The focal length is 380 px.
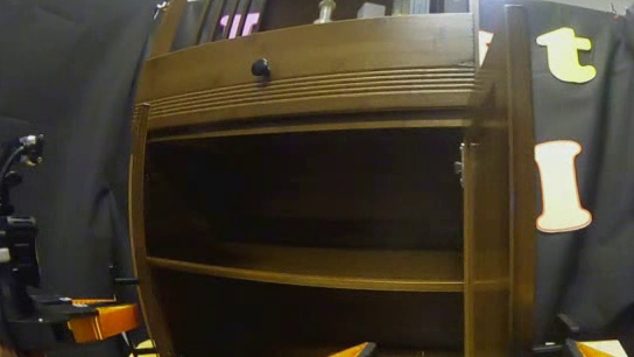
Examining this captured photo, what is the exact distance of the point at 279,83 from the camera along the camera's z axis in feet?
1.663

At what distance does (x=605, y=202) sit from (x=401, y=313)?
2.465 ft

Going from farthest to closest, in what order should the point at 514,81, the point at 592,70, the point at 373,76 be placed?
the point at 592,70, the point at 373,76, the point at 514,81

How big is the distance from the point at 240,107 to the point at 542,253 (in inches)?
37.24

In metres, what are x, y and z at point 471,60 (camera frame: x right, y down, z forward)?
(0.178, -0.168, 0.409)

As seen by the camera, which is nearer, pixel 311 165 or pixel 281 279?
pixel 281 279

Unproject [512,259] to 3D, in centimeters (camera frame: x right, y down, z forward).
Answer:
(7.7, 3.8, 13.2)

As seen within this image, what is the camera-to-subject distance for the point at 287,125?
49.9cm

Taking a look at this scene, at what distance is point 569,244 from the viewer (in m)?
0.917

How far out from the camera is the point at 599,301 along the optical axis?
0.850 m

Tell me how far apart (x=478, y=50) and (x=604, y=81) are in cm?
95.5

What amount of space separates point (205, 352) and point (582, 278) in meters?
1.083

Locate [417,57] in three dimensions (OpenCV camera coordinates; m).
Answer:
(0.116, -0.172, 0.436)

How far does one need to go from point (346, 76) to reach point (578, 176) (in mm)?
899

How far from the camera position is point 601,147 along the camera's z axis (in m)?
0.936

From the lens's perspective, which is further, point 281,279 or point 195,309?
point 195,309

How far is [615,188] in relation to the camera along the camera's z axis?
87.8 centimetres

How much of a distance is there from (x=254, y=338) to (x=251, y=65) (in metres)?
0.671

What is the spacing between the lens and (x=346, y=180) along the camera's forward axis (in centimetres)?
80.9

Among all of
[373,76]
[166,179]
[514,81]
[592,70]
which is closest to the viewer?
[514,81]

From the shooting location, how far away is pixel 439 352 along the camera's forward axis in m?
0.748

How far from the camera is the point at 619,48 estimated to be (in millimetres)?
949

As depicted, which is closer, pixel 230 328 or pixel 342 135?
pixel 342 135
